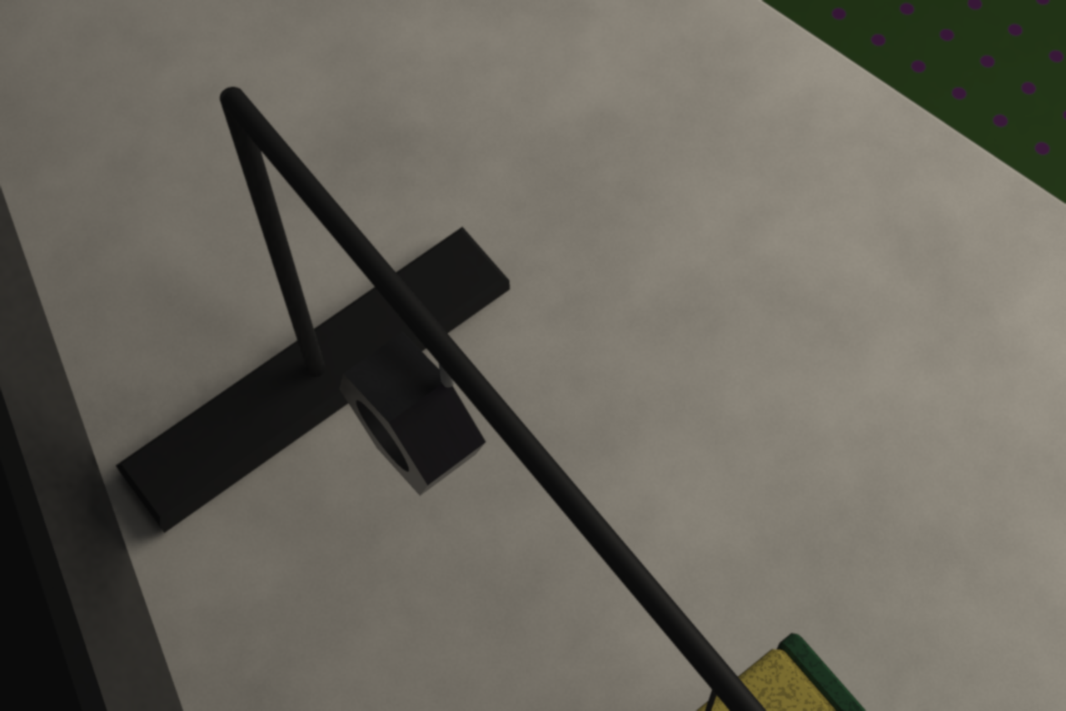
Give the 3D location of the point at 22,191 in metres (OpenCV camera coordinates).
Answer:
(-0.205, -0.066, 0.710)

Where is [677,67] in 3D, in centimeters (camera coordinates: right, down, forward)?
(6.0, -11.9, 73.0)

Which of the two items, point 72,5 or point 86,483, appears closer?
point 86,483

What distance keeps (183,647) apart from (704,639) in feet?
0.878

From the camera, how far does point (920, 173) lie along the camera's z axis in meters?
0.708

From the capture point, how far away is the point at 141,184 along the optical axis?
711 millimetres

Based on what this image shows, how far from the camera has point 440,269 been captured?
0.680 meters

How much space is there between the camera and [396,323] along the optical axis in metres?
0.671

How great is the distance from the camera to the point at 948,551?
0.643 metres

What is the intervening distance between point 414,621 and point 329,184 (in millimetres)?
184

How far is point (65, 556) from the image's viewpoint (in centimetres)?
48.5

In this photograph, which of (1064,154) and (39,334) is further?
(1064,154)

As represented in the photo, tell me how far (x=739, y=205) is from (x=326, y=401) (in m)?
0.182

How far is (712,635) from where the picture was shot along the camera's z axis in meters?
0.632

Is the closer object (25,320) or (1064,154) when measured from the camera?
(25,320)

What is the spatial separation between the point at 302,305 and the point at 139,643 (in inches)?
4.96

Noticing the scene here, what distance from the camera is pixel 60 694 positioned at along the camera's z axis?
24.53 inches
